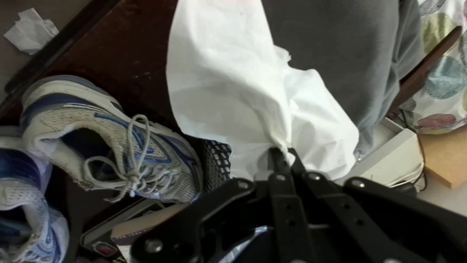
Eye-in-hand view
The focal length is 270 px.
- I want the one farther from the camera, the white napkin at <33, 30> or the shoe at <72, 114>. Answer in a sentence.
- Of the white napkin at <33, 30> and the shoe at <72, 114>, the camera is farther from the white napkin.
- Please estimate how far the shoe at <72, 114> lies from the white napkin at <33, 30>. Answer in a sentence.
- As the crow flies, the shoe at <72, 114> to the white napkin at <33, 30> is 94.9 cm.
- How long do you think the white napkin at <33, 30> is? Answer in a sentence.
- In the real world, the longest dimension of the white napkin at <33, 30> is about 14.2 cm.
